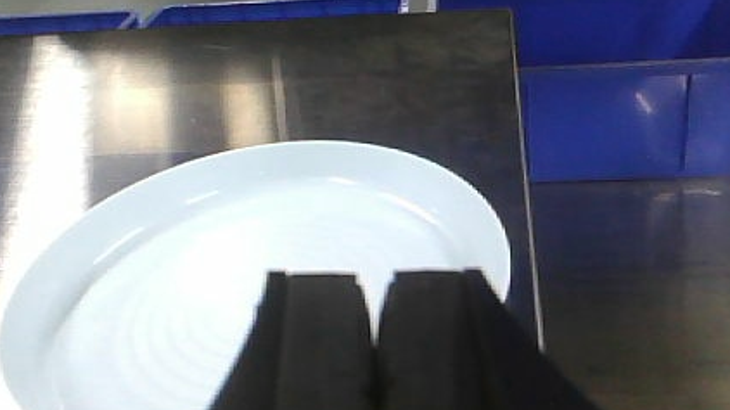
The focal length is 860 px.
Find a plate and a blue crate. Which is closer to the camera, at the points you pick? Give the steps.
Plate: at (125, 326), depth ~ 31.5 cm
Blue crate: at (659, 75), depth ~ 108.5 cm
Depths: 31.5 < 108.5
Closer to the camera: plate
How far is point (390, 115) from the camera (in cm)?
46.7
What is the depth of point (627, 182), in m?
1.169
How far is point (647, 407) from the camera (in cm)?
80.1
